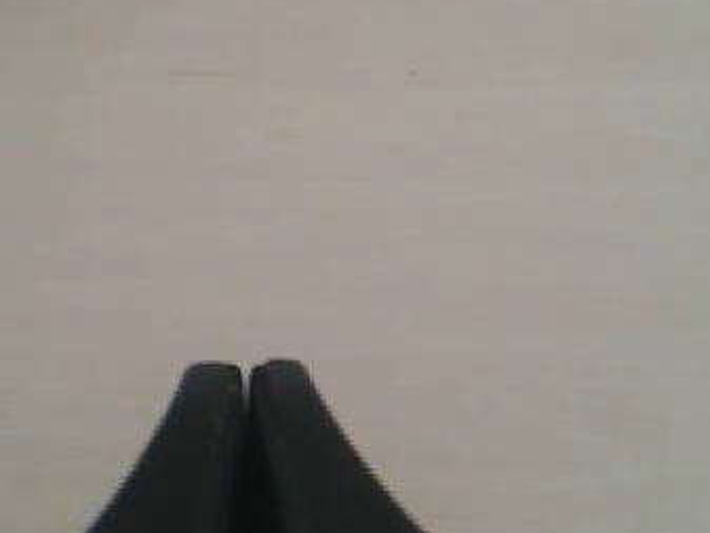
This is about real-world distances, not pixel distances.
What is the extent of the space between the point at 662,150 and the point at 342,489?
0.443 metres

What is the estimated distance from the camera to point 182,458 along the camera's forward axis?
0.093 meters

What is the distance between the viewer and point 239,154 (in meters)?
0.498

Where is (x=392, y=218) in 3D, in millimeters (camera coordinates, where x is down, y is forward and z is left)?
(-21, 460, -17)

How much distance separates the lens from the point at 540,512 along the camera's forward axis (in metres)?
0.342

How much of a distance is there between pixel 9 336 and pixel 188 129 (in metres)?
0.161

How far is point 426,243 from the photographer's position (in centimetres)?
44.7

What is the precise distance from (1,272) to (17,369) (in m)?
0.059

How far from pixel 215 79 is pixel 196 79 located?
0.010 meters

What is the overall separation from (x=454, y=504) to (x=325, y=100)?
258mm

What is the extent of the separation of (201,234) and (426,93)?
0.529ft

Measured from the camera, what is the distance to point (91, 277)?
0.423 m

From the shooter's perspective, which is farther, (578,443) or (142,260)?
(142,260)

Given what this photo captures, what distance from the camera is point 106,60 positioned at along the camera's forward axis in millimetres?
569

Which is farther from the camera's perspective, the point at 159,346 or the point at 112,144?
the point at 112,144

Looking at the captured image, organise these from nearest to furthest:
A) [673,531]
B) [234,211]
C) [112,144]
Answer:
[673,531] → [234,211] → [112,144]

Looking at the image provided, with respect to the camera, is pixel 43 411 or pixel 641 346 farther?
pixel 641 346

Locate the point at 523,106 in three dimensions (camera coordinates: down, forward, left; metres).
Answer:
(-0.082, 0.535, -0.085)

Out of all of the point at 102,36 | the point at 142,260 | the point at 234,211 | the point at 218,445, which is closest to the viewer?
the point at 218,445

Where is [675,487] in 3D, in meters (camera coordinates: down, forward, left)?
(0.068, 0.352, -0.099)

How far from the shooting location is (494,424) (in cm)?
36.8

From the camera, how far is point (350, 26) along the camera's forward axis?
606 mm

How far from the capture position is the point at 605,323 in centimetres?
40.9
